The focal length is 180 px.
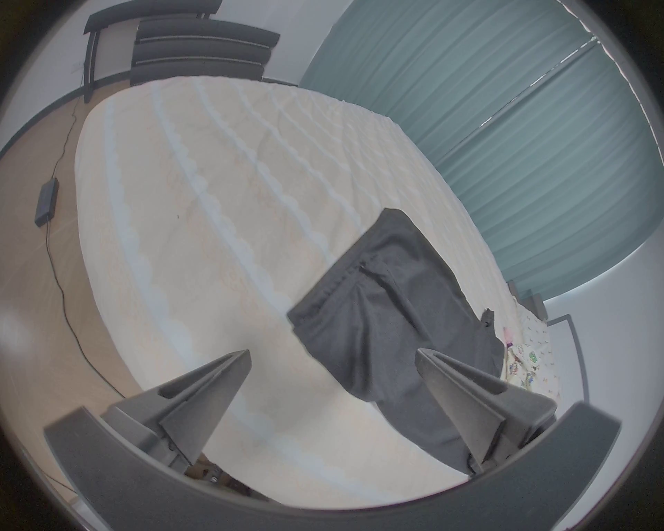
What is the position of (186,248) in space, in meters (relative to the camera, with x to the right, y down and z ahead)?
(-0.115, -0.014, 0.118)

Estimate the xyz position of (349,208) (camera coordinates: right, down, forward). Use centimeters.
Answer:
(2.6, -8.1, 24.7)

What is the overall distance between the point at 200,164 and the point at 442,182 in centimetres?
116.2

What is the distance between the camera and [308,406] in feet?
0.396

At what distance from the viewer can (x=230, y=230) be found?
0.144 meters

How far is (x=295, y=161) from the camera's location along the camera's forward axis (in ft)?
0.766

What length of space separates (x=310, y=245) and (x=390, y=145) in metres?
0.618

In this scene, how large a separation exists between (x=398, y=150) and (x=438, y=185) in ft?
0.996

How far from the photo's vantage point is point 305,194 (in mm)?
213

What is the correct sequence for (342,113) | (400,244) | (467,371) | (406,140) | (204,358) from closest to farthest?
1. (467,371)
2. (204,358)
3. (400,244)
4. (342,113)
5. (406,140)

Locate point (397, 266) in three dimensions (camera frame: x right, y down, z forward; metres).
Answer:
(0.091, 0.001, 0.239)

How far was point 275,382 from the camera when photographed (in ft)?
0.384

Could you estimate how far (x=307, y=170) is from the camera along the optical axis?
0.238 metres

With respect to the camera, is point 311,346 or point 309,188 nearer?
point 311,346

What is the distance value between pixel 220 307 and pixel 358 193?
249 mm

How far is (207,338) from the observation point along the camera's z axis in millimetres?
106

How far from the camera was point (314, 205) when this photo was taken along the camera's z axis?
21.3 cm

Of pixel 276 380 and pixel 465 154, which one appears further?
pixel 465 154

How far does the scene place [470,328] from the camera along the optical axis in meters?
0.312

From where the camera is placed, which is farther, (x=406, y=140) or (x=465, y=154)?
(x=465, y=154)

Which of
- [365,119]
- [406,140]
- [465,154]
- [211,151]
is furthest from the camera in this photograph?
[465,154]

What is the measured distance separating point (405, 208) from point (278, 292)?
325mm

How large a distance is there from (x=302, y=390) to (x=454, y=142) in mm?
1712
